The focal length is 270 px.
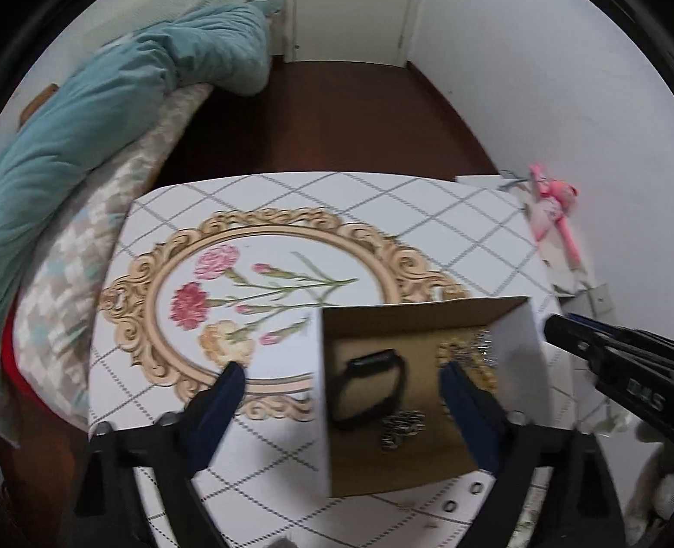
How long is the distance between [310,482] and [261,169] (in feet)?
3.195

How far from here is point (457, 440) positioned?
18.2cm

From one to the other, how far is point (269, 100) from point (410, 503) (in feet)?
5.191

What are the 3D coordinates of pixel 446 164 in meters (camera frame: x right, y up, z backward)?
(0.473, 0.482, -1.019)

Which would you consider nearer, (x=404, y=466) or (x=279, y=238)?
(x=404, y=466)

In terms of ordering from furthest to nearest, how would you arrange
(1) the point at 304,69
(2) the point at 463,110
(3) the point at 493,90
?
(1) the point at 304,69 > (2) the point at 463,110 > (3) the point at 493,90

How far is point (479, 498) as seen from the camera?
0.153 m

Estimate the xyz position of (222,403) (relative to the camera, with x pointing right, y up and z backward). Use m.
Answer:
(-0.042, -0.047, -0.082)

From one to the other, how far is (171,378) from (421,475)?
0.710 feet

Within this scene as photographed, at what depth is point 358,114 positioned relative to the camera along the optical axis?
1137mm

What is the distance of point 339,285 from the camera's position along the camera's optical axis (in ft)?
0.798

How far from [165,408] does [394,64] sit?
2.314m

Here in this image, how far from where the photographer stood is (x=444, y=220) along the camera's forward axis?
289 millimetres

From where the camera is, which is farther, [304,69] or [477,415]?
[304,69]

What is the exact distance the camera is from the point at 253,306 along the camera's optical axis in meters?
0.229

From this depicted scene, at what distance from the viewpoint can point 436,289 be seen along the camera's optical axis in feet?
0.813

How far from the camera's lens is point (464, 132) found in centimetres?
109.5
